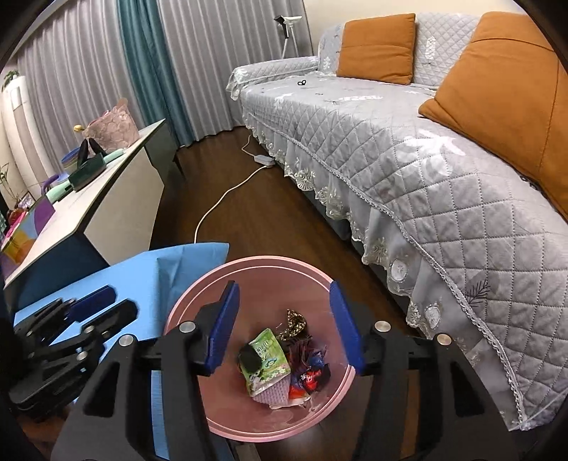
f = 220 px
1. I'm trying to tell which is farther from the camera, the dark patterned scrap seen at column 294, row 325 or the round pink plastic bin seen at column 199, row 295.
the dark patterned scrap
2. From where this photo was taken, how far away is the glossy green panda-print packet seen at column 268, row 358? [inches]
The camera is 13.9 in from the glossy green panda-print packet seen at column 268, row 358.
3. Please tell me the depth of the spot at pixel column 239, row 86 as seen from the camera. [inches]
About 49.0 in from the camera.
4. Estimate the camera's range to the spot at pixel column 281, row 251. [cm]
It's about 69.7 cm away.
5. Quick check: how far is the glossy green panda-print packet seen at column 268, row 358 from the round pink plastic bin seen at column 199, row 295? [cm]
It comes to 17.7 cm.
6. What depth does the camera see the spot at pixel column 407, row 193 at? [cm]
The depth is 26.5 cm.
